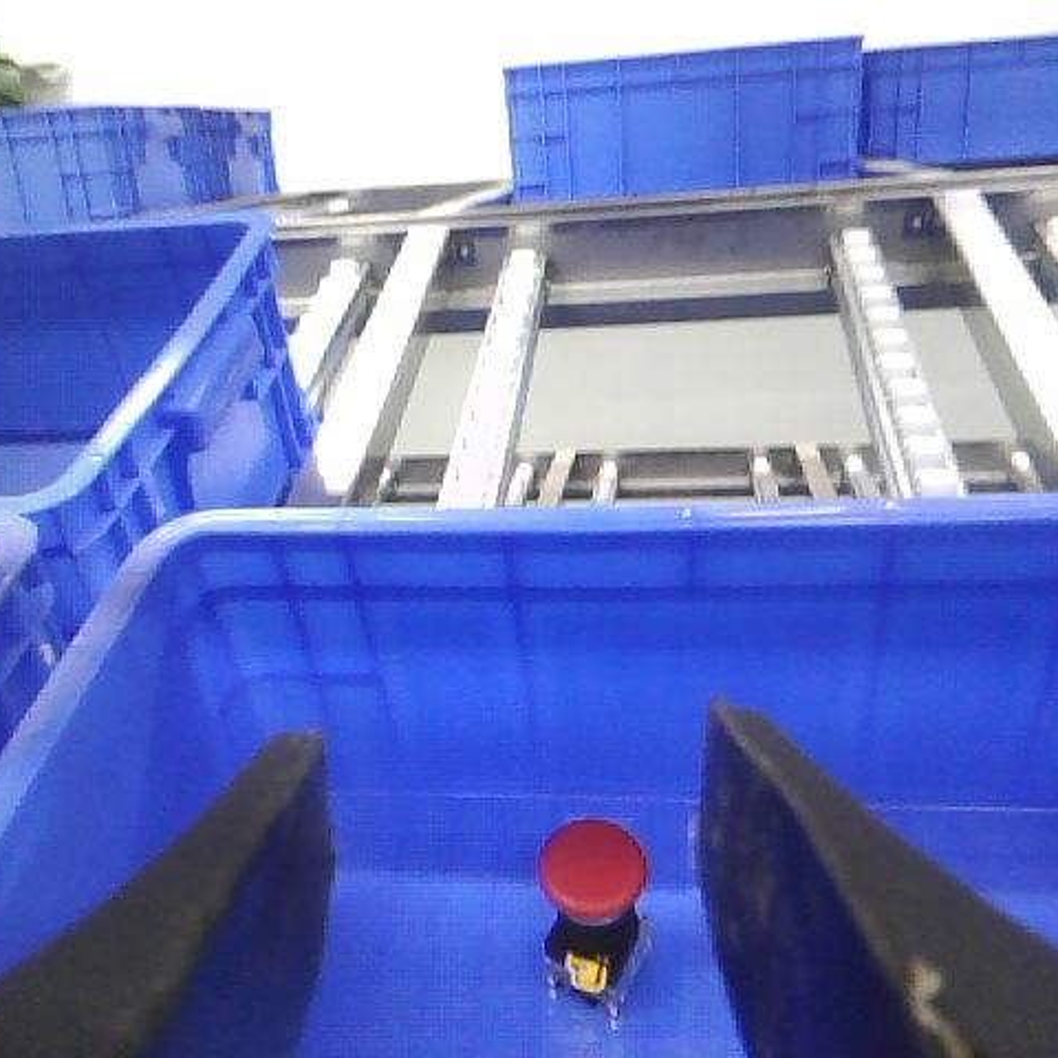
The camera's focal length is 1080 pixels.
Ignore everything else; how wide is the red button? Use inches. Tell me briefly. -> The true width of the red button is 1.5 inches.
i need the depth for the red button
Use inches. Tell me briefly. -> The camera is separated from the red button by 15.0 inches.
